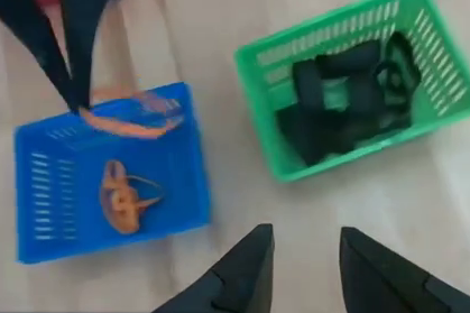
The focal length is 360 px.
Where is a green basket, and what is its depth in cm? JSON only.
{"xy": [397, 10], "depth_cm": 28.5}
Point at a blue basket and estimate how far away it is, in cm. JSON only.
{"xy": [65, 150], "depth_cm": 33.0}
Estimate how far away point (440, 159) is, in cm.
29.2
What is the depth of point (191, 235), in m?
0.31
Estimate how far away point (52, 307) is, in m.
0.32
